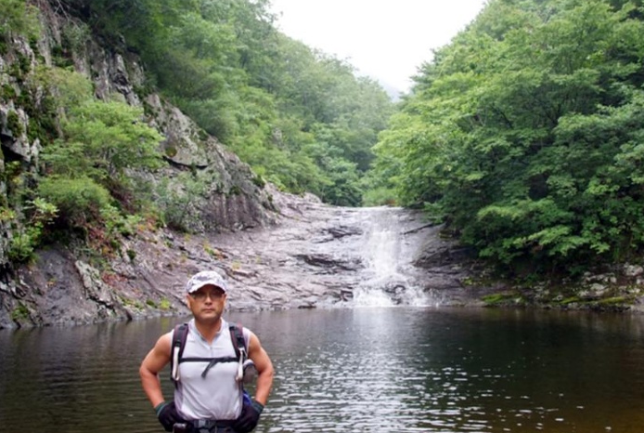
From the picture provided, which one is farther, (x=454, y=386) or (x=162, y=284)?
(x=162, y=284)

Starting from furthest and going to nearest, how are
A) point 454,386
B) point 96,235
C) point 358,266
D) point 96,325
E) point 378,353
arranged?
point 358,266 > point 96,235 > point 96,325 > point 378,353 > point 454,386

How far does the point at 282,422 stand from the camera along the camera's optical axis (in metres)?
8.70

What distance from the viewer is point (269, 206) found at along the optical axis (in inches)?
1443

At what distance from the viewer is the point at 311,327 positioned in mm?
19201

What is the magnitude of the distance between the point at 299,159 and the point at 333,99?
74.0 feet

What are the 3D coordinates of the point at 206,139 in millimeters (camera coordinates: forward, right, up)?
(35661, -6266, 4207)

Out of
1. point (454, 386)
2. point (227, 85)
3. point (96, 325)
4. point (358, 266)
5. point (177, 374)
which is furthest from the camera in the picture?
point (227, 85)

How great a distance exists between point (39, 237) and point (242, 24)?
43.3m

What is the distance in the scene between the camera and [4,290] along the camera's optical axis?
1955 cm

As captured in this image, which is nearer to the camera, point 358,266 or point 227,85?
point 358,266

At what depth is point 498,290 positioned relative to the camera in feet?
91.2

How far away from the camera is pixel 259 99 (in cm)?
5731

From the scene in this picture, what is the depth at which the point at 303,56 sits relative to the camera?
7241cm

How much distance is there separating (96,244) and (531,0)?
93.9ft

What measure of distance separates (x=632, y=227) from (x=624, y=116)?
4.33 m

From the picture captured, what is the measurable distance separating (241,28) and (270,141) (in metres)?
12.6

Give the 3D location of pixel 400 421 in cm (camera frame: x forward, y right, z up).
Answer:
(854, 105, -272)

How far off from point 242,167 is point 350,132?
29.3 meters

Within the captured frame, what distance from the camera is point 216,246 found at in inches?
1212

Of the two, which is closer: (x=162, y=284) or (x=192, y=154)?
(x=162, y=284)

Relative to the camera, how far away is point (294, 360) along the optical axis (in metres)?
13.2

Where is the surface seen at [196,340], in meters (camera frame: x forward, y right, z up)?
(4.06, -0.77, -0.76)
